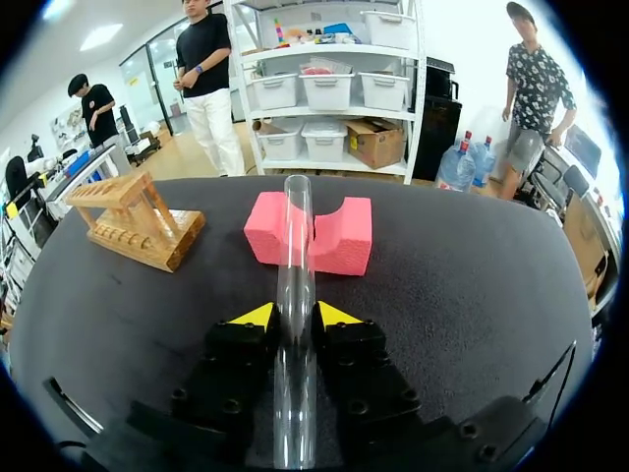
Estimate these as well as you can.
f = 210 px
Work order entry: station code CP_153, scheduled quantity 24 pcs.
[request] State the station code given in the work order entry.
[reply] CP_153
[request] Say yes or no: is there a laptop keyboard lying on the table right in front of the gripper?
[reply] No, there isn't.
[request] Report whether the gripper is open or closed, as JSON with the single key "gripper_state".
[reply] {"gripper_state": "closed"}
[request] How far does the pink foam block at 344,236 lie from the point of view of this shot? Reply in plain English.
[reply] Somewhere near 123mm.
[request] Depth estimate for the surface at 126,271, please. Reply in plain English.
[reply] 162mm or so.
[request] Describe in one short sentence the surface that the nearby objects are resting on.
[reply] They are resting on a dark, matte tabletop.
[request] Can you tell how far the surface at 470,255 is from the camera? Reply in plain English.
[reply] Approximately 141mm.
